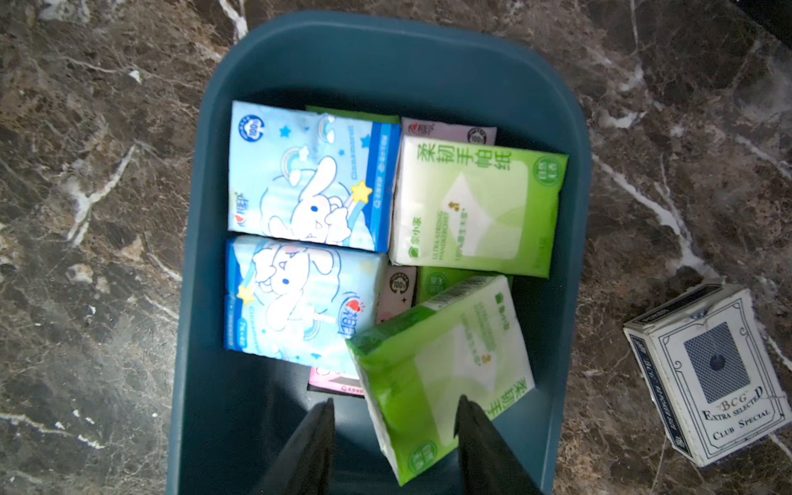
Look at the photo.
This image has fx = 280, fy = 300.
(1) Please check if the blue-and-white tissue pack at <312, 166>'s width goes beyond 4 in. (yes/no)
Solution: No.
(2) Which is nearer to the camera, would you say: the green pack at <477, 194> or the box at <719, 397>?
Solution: green pack
